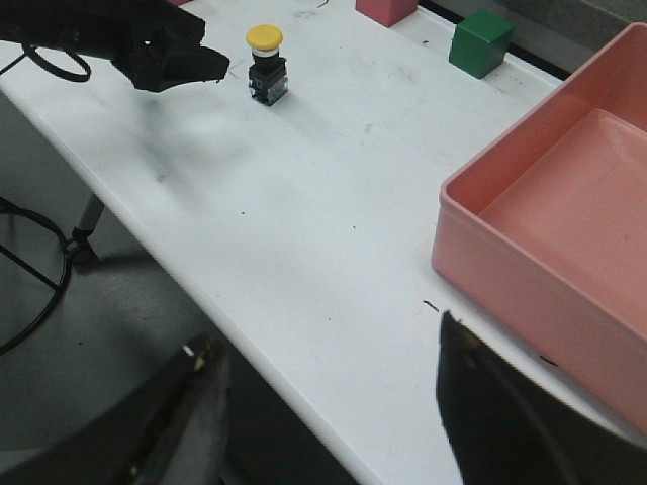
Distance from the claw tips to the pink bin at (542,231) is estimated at sixteen inches.
